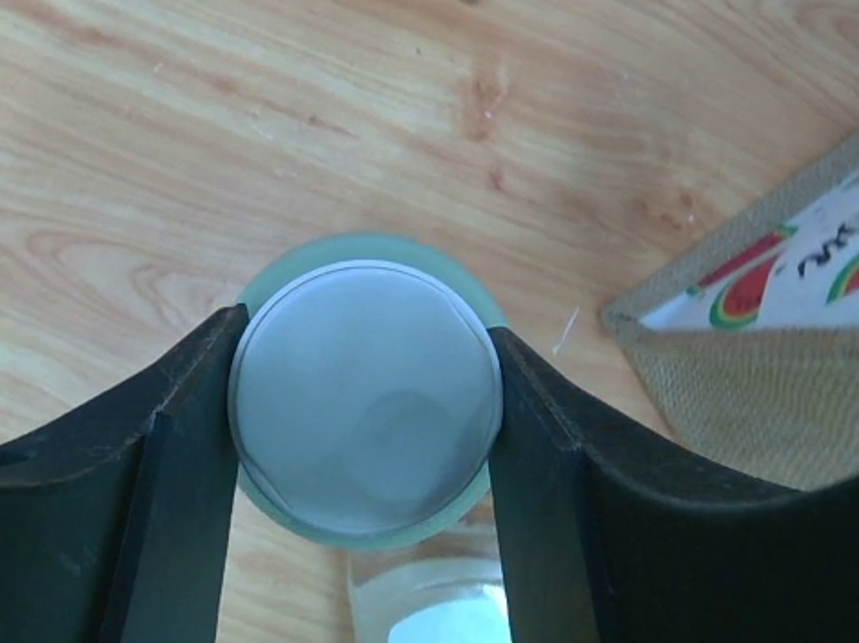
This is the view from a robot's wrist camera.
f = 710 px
gripper tip distance to the canvas bag at column 783, row 346 = 0.127 m
